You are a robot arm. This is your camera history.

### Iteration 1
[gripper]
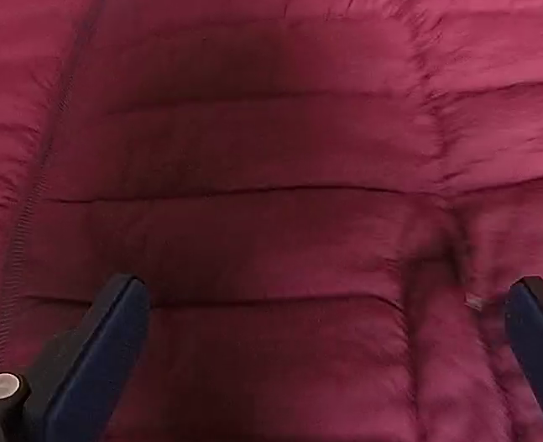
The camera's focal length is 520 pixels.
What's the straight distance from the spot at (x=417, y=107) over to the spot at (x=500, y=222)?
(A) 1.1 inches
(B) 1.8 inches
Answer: B
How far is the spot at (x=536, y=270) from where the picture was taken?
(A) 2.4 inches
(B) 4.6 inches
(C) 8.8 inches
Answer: B
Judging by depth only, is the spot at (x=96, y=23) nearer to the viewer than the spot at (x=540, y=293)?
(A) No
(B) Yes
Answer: A

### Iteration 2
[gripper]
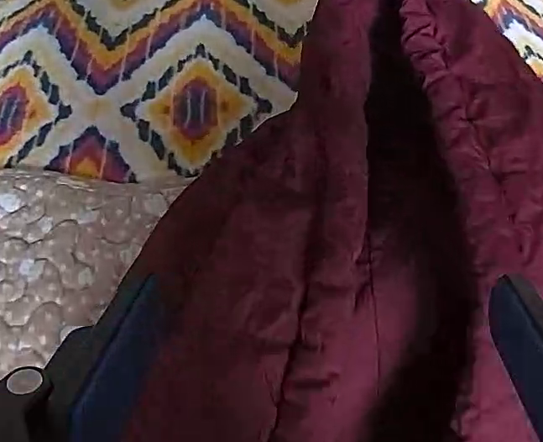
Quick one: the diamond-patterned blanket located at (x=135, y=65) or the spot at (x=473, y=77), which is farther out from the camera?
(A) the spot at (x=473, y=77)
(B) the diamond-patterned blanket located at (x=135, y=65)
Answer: B
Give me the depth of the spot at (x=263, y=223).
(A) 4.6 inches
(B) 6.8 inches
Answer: B
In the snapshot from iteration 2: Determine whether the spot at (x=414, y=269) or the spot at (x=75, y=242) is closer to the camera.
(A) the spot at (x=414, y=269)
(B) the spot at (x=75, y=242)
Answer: A
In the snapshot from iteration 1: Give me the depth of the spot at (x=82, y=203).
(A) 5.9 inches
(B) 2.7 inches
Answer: A
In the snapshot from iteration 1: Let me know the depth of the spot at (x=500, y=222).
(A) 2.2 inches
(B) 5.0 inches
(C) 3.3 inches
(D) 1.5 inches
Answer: B
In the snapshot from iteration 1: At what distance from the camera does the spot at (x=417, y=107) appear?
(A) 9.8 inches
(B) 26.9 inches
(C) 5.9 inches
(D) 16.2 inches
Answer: C
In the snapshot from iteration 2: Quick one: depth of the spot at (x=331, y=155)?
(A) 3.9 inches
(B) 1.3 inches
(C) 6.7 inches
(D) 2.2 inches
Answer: C
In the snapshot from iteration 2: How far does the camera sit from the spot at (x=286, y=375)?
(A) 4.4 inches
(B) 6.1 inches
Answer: B
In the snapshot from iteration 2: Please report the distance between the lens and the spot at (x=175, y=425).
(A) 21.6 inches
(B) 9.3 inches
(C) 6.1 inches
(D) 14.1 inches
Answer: C
